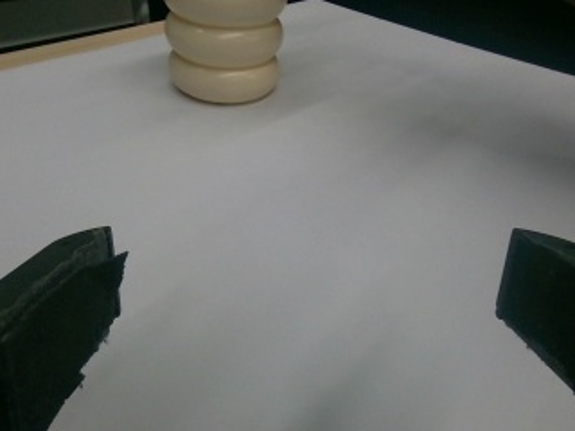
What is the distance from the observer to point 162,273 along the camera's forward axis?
7.92 inches

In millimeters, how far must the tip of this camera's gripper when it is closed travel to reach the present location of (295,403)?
87

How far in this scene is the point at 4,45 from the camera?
1.474 meters

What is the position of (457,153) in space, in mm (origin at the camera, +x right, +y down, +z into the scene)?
(141, -52, 329)

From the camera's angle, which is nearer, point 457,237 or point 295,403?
point 295,403

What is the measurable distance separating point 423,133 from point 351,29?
280 millimetres

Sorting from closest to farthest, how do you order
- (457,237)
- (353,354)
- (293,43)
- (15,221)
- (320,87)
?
1. (353,354)
2. (15,221)
3. (457,237)
4. (320,87)
5. (293,43)

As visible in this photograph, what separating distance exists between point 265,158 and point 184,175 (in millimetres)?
62

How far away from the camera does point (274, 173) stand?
0.279 metres

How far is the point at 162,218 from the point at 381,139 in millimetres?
197

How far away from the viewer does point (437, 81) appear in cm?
44.2

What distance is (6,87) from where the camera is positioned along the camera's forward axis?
0.328 meters

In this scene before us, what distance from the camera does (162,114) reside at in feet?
1.059

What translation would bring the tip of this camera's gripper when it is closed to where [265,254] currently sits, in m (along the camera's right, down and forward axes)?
(-0.019, 0.015, 0.108)

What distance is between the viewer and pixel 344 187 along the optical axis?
275 millimetres

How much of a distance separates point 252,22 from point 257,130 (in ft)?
0.271

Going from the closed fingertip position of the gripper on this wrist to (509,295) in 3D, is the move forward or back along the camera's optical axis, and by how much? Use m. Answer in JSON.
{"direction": "back", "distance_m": 0.029}

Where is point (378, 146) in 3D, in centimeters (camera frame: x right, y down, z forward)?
(7.4, -5.7, 32.2)

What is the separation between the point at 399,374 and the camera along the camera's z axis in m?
0.177

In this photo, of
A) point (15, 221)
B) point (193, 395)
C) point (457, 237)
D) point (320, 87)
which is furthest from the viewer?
point (320, 87)

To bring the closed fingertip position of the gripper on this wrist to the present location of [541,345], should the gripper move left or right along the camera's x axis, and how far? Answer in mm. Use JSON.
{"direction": "right", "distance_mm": 44}

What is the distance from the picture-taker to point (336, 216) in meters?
0.252

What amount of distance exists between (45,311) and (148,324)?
125 millimetres

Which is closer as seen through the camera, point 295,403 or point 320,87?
point 295,403

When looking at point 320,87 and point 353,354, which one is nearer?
point 353,354

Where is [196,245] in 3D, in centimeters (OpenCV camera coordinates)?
(-5.2, 1.7, 21.9)

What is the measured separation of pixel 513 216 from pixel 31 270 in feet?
0.948
